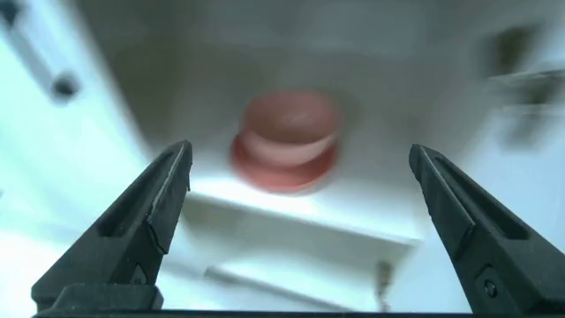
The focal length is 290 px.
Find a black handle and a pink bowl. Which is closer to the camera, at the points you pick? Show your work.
Black handle: at (59, 85), depth ≈ 30.7 cm
Pink bowl: at (291, 120), depth ≈ 48.2 cm
Comparison: 30.7 < 48.2
Closer to the camera: black handle
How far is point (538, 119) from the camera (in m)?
0.17
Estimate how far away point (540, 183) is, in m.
0.17
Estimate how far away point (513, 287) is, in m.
0.07
